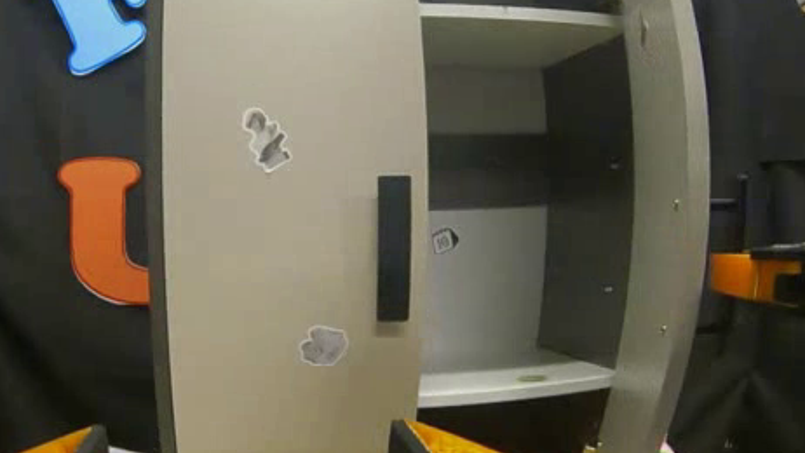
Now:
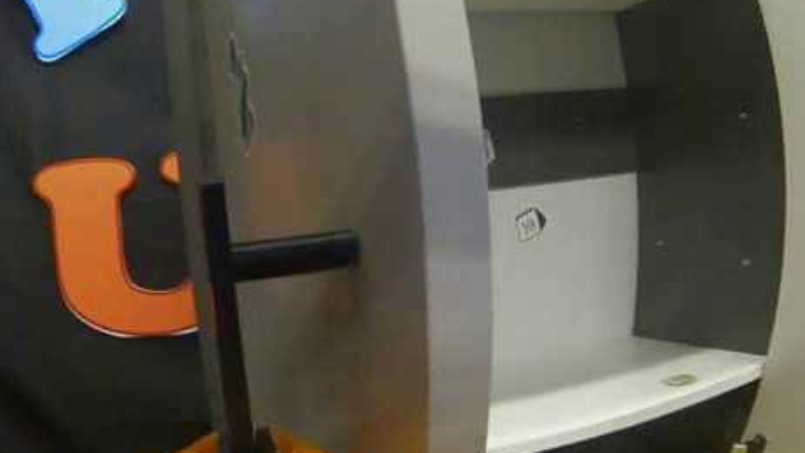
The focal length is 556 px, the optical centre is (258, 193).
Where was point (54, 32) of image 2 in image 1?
[85, 51]
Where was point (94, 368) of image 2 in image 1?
[90, 327]
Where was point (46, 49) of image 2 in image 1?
[77, 65]
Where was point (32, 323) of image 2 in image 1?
[45, 287]
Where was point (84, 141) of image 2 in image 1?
[103, 143]
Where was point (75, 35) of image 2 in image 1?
[102, 55]
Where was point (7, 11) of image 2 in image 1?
[48, 29]
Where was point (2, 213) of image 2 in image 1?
[31, 195]
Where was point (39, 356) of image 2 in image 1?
[48, 310]
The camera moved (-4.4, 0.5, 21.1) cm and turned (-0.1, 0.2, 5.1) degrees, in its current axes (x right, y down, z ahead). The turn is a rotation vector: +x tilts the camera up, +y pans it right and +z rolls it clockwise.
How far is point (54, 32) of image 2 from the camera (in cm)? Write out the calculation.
In image 1: (85, 51)
Lens distortion: too large to triangulate
Depth ≈ 74.6 cm
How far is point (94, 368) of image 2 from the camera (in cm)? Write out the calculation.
In image 1: (90, 327)
Lens distortion: too large to triangulate
Depth ≈ 74.3 cm
